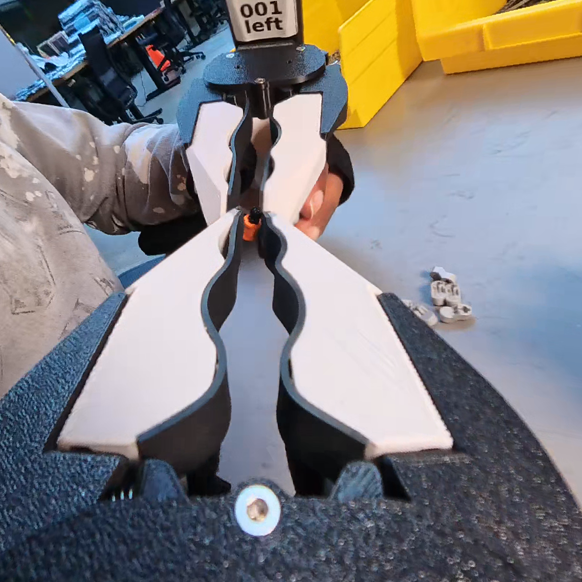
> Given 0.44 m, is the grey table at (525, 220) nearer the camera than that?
Yep.
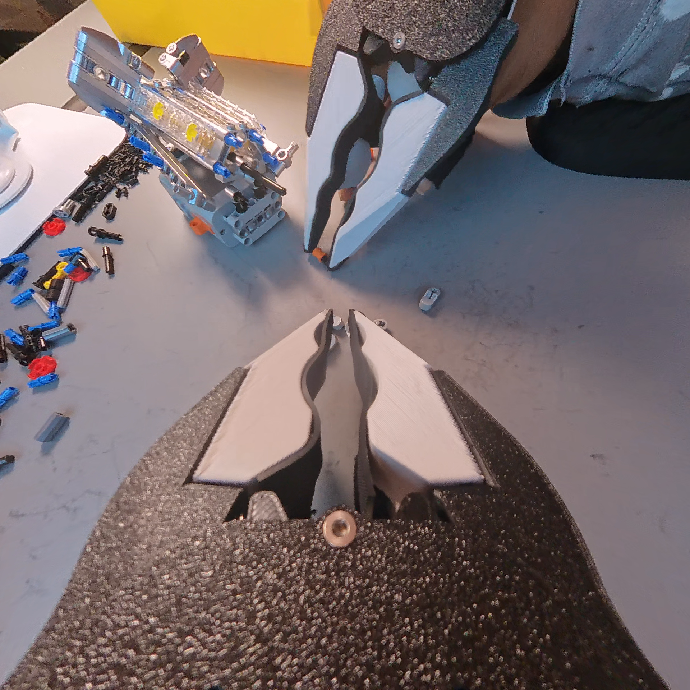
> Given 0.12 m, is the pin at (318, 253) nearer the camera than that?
Nope.
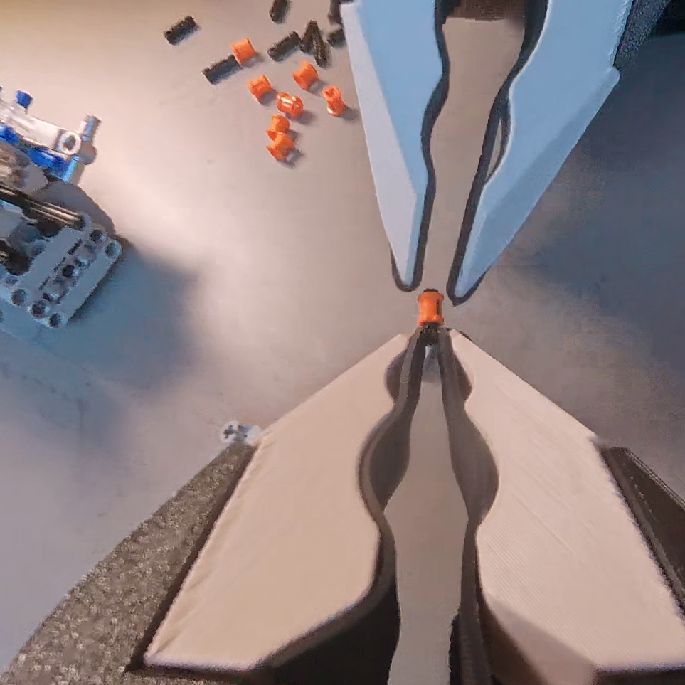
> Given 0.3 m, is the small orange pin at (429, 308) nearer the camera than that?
Yep.
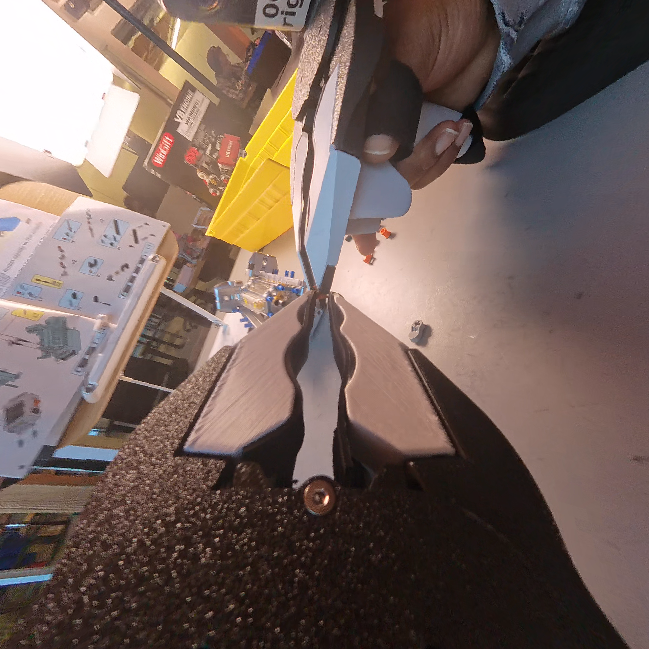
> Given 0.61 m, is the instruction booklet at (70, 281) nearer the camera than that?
Yep.
